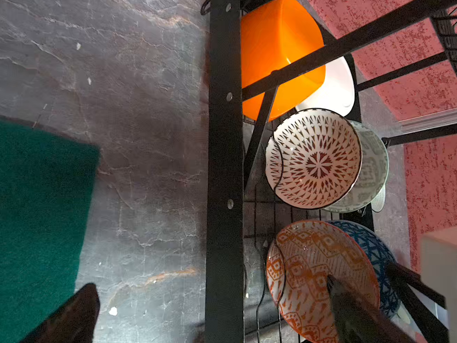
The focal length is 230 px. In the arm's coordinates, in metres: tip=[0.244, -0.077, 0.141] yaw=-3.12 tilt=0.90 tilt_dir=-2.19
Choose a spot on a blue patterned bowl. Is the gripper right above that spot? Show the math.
Blue patterned bowl: pixel (373, 246)
Where the gripper would land: (115, 254)
Gap right in the picture ≈ 0.241 m
Gap up in the picture ≈ -0.002 m
Picture right, in the arm's axes = (cos(yaw), sin(yaw)) = (cos(-3.12), sin(-3.12)) = (-1.000, -0.022)
Picture up, in the arm's axes = (-sin(yaw), cos(yaw)) = (0.022, -1.000)
Move = gap right · picture right + gap up · picture up = 0.241 · (-1.000, -0.022) + (-0.002) · (0.022, -1.000) = (-0.241, -0.003) m
Goal = tip + move = (0.244, -0.077) + (-0.241, -0.003) = (0.003, -0.080) m
Distance to move = √((-0.241)² + (-0.003)²) = 0.241 m
Lined up (within 0.02 m)? 0.241 ≥ 0.02, so no
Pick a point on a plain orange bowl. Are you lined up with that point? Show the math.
Plain orange bowl: pixel (281, 35)
Where the gripper would land: (115, 254)
Gap right in the picture ≈ 0.101 m
Gap up in the picture ≈ 0.181 m
Picture right, in the arm's axes = (cos(yaw), sin(yaw)) = (cos(-3.12), sin(-3.12)) = (-1.000, -0.022)
Picture up, in the arm's axes = (-sin(yaw), cos(yaw)) = (0.022, -1.000)
Move = gap right · picture right + gap up · picture up = 0.101 · (-1.000, -0.022) + 0.181 · (0.022, -1.000) = (-0.097, -0.183) m
Goal = tip + move = (0.244, -0.077) + (-0.097, -0.183) = (0.147, -0.260) m
Distance to move = √((-0.097)² + (-0.183)²) = 0.207 m
Lined up (within 0.02 m)? 0.207 ≥ 0.02, so no
